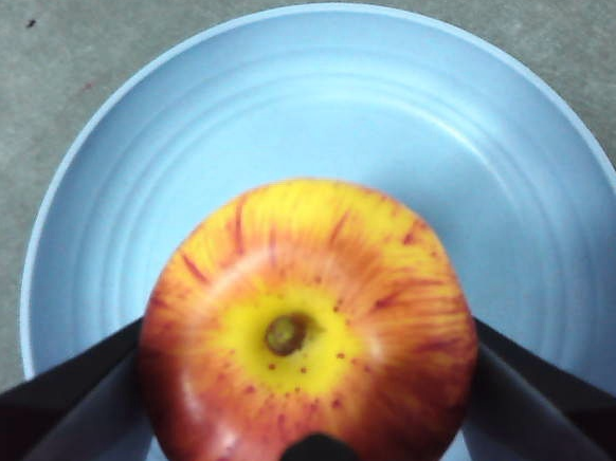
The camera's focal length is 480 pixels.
> Compute the depth of the apple at column 309, row 328 in camera coordinates. I need it in metres.
0.085 m
> Compute the depth of the spot at pixel column 471, row 15 in camera coordinates. I need it in metres.
0.199 m
> Compute the depth of the spot at pixel column 454, row 428 in camera coordinates. I need it in metres.
0.087 m
> Compute the depth of the spot at pixel column 343, row 292 in camera coordinates. I need it in metres.
0.084 m
> Compute the depth of the spot at pixel column 470, row 97 in camera coordinates. I need it in metres.
0.181 m
> Compute the depth of the spot at pixel column 231, row 71 in camera coordinates. I need it in metres.
0.185 m
